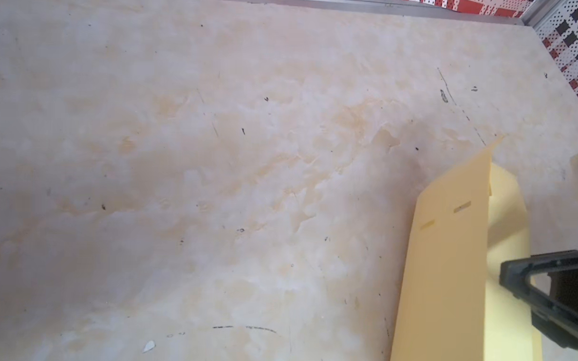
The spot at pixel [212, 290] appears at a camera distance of 10.1 inches.
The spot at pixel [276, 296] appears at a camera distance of 10.4 inches.
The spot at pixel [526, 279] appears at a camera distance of 6.8 inches.
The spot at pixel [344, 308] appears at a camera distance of 10.8 inches.
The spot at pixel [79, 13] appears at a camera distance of 13.3 inches.
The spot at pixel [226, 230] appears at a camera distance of 11.0 inches.
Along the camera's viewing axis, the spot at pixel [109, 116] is 11.8 inches out.
